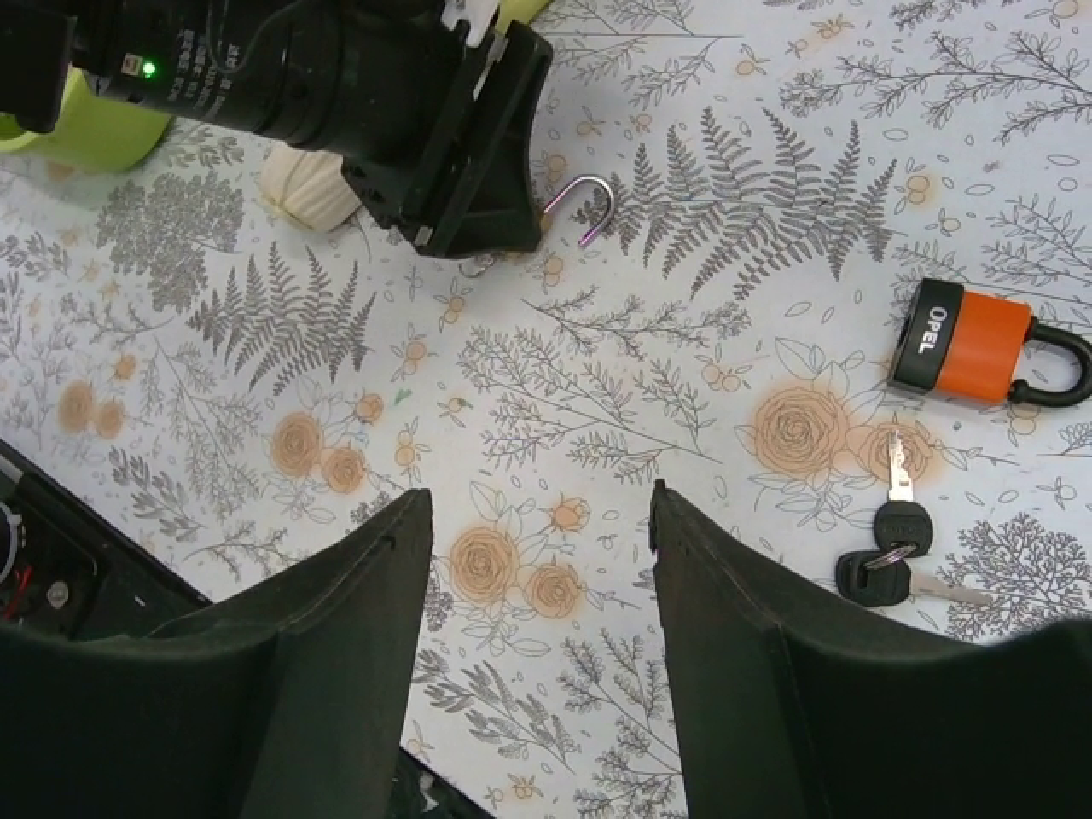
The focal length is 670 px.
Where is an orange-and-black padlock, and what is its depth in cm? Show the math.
Position in the image: (961, 342)
Endpoints: (986, 399), (1014, 302)
Apparent span = √((1014 − 986)² + (399 − 302)²) = 101 px
Actual span ≈ 4.0 cm
Distance from the camera = focal length × actual span / apparent span = 670 × 4.0 / 101 = 26.5 cm
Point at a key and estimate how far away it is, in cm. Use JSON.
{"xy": [900, 524], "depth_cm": 28.0}
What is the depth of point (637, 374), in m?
0.337
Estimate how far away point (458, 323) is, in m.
0.381
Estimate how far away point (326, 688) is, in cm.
7.9
